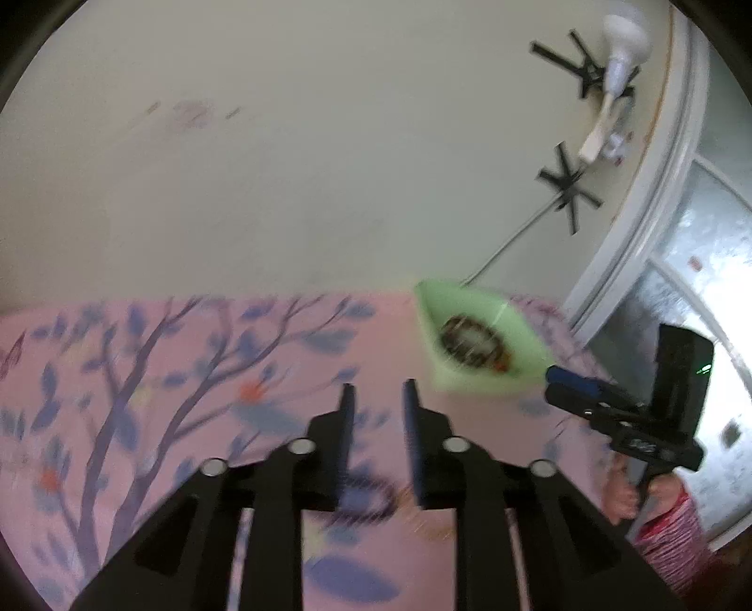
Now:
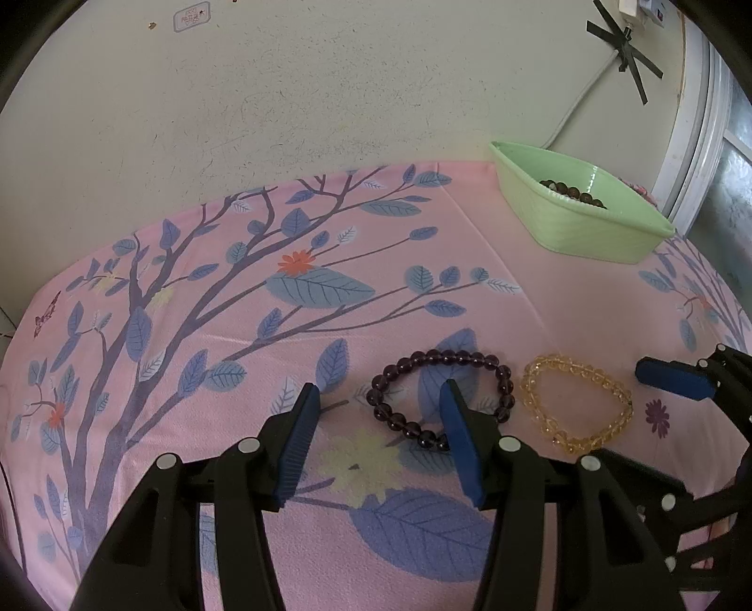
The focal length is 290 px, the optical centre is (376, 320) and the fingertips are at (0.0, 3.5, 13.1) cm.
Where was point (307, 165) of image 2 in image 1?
[265, 284]
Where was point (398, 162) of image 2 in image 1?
[337, 291]
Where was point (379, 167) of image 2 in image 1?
[320, 295]
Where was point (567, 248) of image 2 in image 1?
[458, 391]
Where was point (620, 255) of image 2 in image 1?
[501, 395]
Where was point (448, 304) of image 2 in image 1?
[358, 441]
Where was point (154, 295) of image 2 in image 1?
[134, 391]
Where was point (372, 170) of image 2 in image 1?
[314, 297]
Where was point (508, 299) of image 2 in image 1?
[402, 436]
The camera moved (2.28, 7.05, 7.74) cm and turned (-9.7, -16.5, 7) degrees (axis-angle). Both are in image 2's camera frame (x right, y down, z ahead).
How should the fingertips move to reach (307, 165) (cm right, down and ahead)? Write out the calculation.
Match in image 1: (265, 284)
Lens distortion: too large to triangulate
Estimated depth ≈ 25.6 cm
Right of the camera ≈ -6.9 cm
Down from the camera ≈ -15.6 cm
Offset = (right, down, depth) - fingertips = (-6.9, -15.6, 25.6) - (0.0, 3.5, 13.1) = (-6.9, -19.1, 12.5) cm
Would the fingertips close on that exact spot? no
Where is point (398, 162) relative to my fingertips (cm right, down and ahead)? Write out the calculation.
Match in image 1: (337, 291)
Lens distortion: too large to triangulate
Estimated depth ≈ 27.6 cm
Right of the camera ≈ 2.4 cm
Down from the camera ≈ -16.9 cm
Offset = (right, down, depth) - fingertips = (2.4, -16.9, 27.6) - (0.0, 3.5, 13.1) = (2.4, -20.4, 14.5) cm
Would the fingertips close on that exact spot? no
